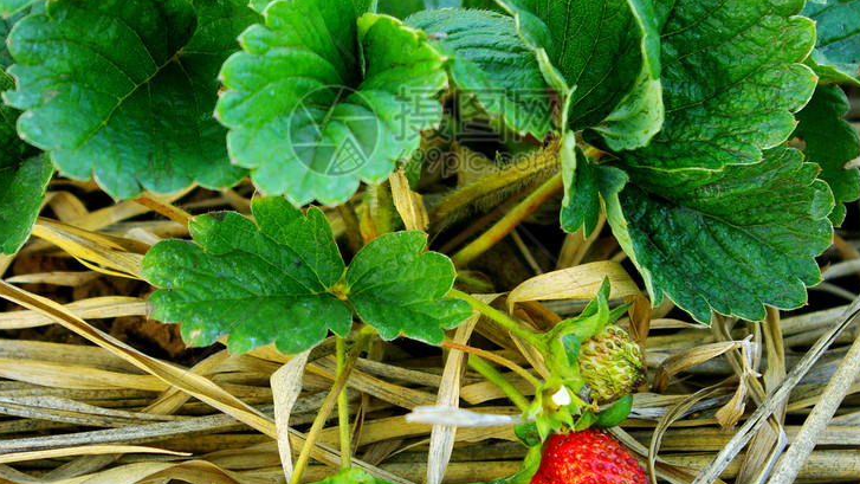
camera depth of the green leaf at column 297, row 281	30.8 cm
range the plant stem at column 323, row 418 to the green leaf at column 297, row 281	3.3 cm
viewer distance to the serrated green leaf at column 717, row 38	29.9 cm
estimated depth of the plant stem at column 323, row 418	29.9 cm
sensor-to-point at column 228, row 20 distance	30.6 cm
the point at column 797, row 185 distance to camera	30.6 cm
